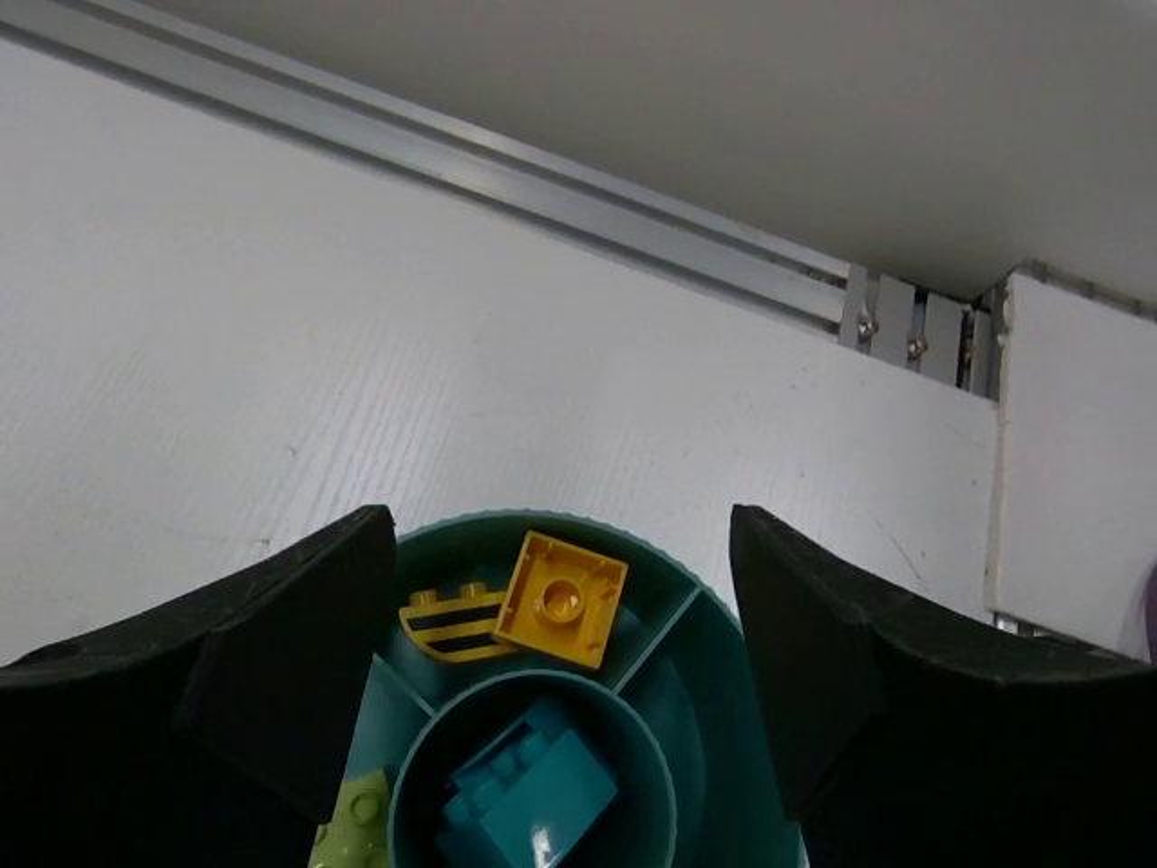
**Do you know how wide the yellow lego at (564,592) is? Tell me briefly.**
The real width of the yellow lego at (564,592) is roughly 31 millimetres.

